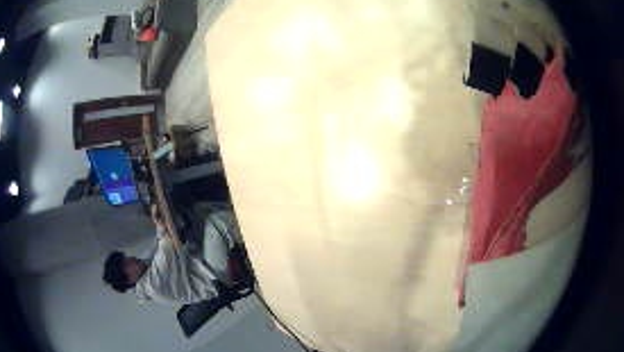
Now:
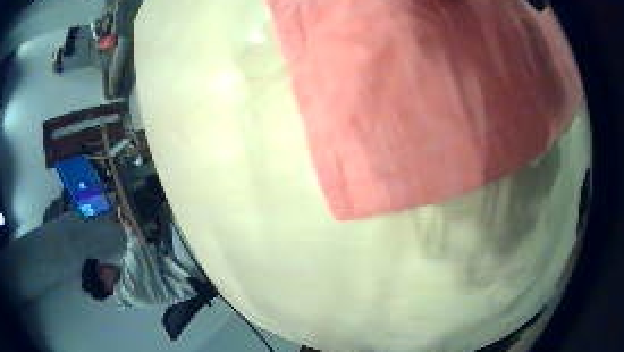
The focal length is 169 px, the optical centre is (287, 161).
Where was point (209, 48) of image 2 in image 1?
[361, 151]
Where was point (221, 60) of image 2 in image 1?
[376, 171]
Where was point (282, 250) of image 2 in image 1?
[375, 304]
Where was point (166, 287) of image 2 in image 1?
[191, 286]
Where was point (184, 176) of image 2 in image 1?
[283, 232]
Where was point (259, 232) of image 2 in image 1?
[360, 292]
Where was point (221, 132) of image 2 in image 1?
[355, 225]
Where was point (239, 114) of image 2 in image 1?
[383, 222]
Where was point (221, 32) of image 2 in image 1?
[381, 144]
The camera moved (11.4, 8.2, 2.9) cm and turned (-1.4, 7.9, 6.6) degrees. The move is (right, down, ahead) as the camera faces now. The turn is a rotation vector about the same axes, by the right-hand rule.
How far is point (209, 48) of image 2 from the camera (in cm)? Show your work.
Match in image 1: (361, 151)
Lens distortion: too large to triangulate
Depth ≈ 12.6 cm
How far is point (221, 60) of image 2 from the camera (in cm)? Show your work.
Match in image 1: (376, 171)
Lens distortion: too large to triangulate
Depth ≈ 12.2 cm
